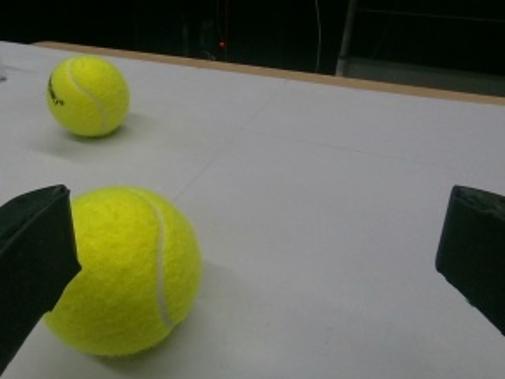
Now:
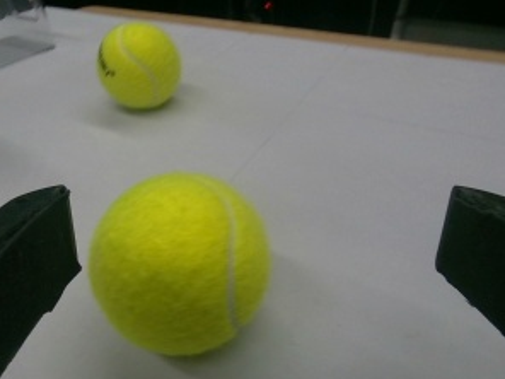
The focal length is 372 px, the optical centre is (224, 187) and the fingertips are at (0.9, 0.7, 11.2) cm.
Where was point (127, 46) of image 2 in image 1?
[76, 77]
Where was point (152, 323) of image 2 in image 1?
[86, 320]
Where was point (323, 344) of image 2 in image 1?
[253, 341]
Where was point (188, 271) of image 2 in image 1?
[119, 269]
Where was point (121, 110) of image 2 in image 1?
[71, 137]
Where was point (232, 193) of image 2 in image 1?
[165, 203]
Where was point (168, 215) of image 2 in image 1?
[101, 221]
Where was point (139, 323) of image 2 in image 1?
[73, 321]
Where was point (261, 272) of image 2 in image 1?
[191, 271]
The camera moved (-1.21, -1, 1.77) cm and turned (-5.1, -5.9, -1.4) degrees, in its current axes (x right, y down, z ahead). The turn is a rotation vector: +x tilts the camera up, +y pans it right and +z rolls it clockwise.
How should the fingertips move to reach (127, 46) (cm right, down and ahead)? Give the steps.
In image 1: (76, 77)
Lens distortion: small
Corrected for the turn = (76, 77) rotated by (5.1, 5.9, 1.4) degrees = (118, 41)
Shift in x = 118 − 127 = -9 px, too small to triangulate
Depth ≈ 26.5 cm
Right of the camera = (x − centre x) × depth ÷ focal length = (127 − 224) × 26.5 ÷ 372 = -6.9 cm
Down from the camera = (y − centre y) × depth ÷ focal length = (46 − 187) × 26.5 ÷ 372 = -10.0 cm
Offset = (right, down, depth) − fingertips = (-6.9, -10.0, 26.5) − (0.9, 0.7, 11.2) = (-7.8, -10.7, 15.3) cm
Between the fingers? no
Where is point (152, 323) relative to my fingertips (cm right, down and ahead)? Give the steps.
In image 1: (86, 320)
Lens distortion: small
Corrected for the turn = (86, 320) rotated by (5.1, 5.9, 1.4) degrees = (129, 277)
Shift in y = 277 − 323 = -46 px
Pixels from centre = 277 − 187 = 90 px
Depth = (focal length × move down − pixels from centre × move ahead) ÷ shift = (372 × (-1) − 90 × 1.77) ÷ (-46) = (-372 − 159.3) ÷ (-46) = -531.3 ÷ (-46) = 11.5 cm
Right of the camera = (x − centre x) × depth ÷ focal length = (152 − 224) × 11.5 ÷ 372 = -2.2 cm
Down from the camera = (y − centre y) × depth ÷ focal length = (323 − 187) × 11.5 ÷ 372 = 4.2 cm
Offset = (right, down, depth) − fingertips = (-2.2, 4.2, 11.5) − (0.9, 0.7, 11.2) = (-3.1, 3.5, 0.3) cm
Between the fingers? no
